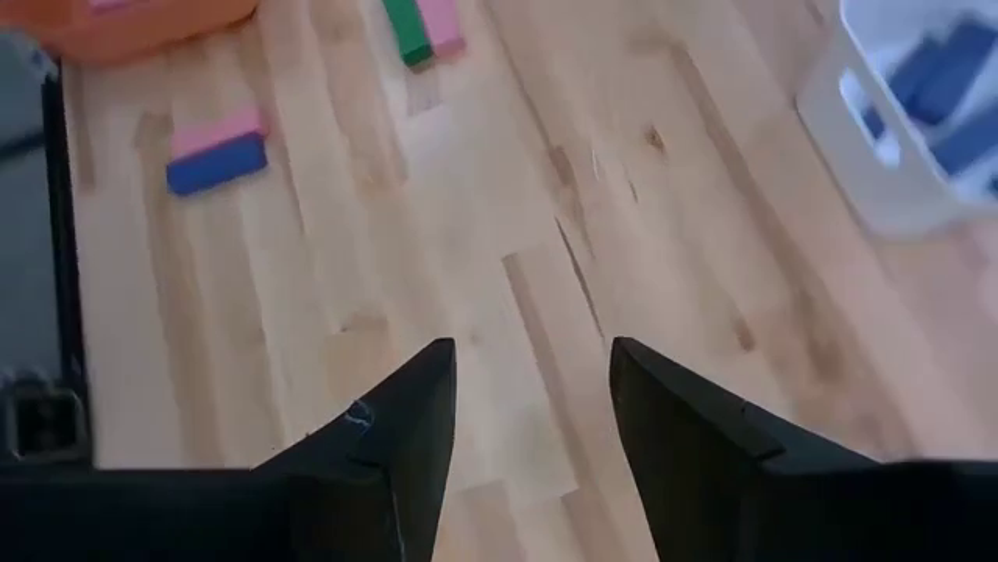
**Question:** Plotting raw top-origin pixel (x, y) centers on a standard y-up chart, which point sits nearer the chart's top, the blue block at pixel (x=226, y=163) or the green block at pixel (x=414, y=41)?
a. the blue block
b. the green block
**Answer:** a.

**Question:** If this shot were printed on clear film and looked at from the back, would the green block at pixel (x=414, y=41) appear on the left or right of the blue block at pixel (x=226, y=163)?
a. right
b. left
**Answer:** b.

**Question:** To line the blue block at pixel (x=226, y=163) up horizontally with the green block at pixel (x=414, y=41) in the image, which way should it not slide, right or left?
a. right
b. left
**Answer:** b.

